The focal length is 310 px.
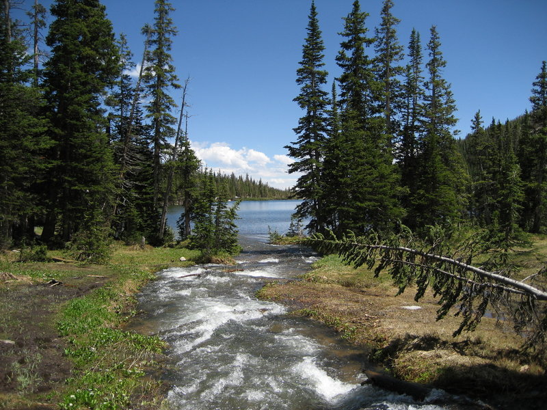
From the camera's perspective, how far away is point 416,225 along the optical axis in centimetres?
3058

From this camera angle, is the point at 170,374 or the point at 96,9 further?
the point at 96,9

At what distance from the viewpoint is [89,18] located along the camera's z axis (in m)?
25.0

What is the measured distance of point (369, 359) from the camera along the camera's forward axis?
8.41 meters

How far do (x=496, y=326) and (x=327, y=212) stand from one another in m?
20.3

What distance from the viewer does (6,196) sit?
720 inches

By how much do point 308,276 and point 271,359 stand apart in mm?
10576

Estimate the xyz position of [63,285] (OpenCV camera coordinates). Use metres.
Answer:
(-8.94, 3.44, 13.34)

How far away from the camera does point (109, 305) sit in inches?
469

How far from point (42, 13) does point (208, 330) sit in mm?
31405

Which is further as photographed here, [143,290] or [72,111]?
[72,111]

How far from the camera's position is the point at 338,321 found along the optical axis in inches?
440

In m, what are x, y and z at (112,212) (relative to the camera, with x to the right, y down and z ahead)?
(-13.98, 0.68, 27.25)

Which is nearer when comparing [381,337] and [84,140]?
[381,337]

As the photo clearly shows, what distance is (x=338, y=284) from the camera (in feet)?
56.6

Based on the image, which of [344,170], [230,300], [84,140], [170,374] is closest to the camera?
[170,374]

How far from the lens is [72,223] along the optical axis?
24.0 meters

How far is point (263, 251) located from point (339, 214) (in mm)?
8292

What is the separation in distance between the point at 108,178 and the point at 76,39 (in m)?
10.4

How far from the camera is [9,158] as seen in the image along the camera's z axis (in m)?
18.1

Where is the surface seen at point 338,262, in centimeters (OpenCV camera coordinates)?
(457, 399, 2195)

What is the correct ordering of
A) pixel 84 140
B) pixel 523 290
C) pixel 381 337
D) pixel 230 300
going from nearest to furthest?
pixel 523 290, pixel 381 337, pixel 230 300, pixel 84 140

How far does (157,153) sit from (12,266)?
17493mm
